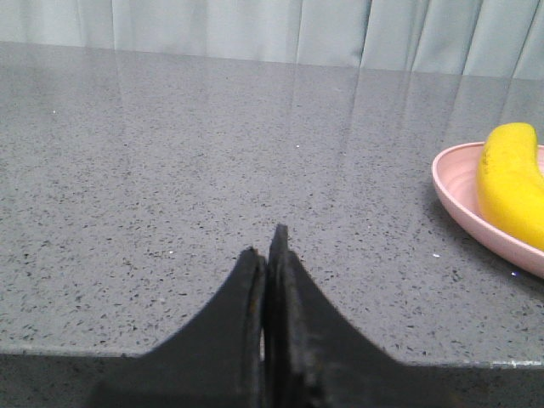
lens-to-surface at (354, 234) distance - 10.6 in.
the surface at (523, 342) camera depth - 7.8 in.
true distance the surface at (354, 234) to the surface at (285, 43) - 21.8 in.
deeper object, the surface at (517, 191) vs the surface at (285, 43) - The surface at (285, 43).
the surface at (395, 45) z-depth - 29.4 in.
